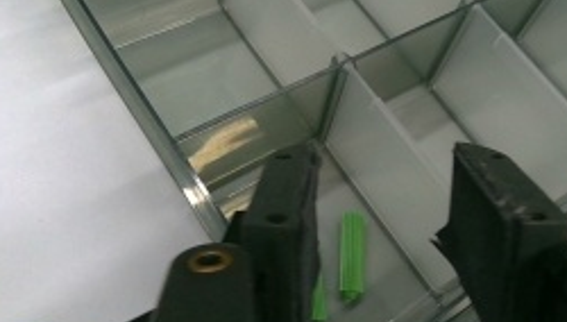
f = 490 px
(1) The surface at (175,311) to the green peg near (352,255), how far?
Solution: Looks like 8.7 centimetres.
(2) Of the surface at (175,311) and the green peg near (352,255), which lies nearer to the camera?
Solution: The surface at (175,311), I think.
(3) How far back from the lens is the surface at (284,12)?
Solution: Looks like 14.4 centimetres.
(4) Depth estimate for the surface at (35,159), please.
Solution: The camera is 15.4 centimetres from the surface at (35,159).
(5) Let me know the depth of the surface at (438,23).
Solution: Somewhere near 14.0 centimetres.
(6) Please compute the straight-line distance between the surface at (57,302) and the surface at (284,12).
Solution: About 10.0 centimetres, straight-line.
